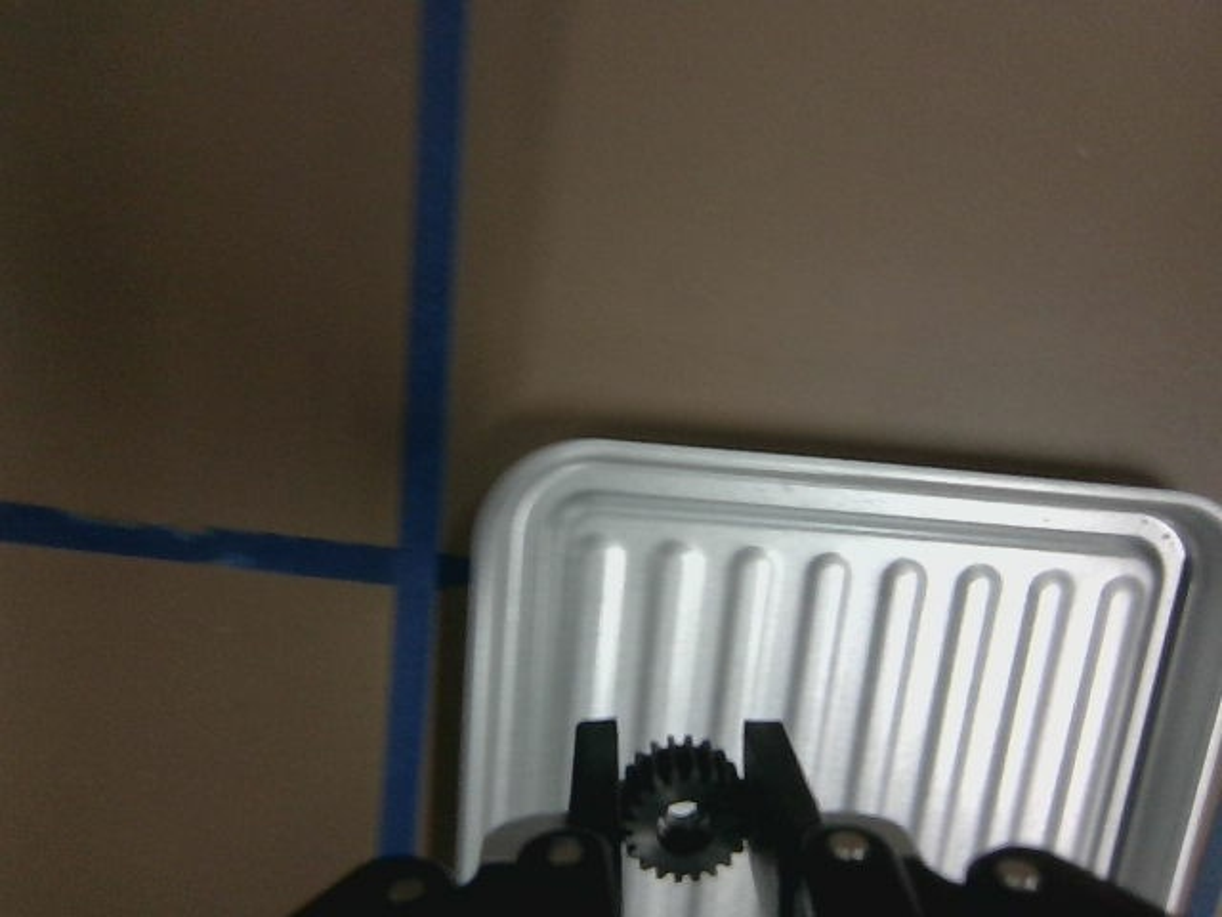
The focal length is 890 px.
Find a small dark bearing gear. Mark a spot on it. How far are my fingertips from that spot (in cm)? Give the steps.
Where the fingertips would meet: pixel (680, 778), depth ≈ 16.0 cm
Small dark bearing gear: pixel (680, 797), depth ≈ 14.3 cm
Ahead = object depth − fingertip depth = 14.3 − 16.0 = -1.7 cm
Right of the fingertips ≈ -0.1 cm
Down from the fingertips ≈ -0.3 cm
Straight-line distance = √(ahead² + right² + down²) = √((-1.7)² + (-0.1)² + (-0.3)²) = 1.7 cm
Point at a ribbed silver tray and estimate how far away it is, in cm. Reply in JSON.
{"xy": [982, 650], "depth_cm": 23.4}
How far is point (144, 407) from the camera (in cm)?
20.7
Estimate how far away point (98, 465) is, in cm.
21.0
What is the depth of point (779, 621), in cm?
22.8
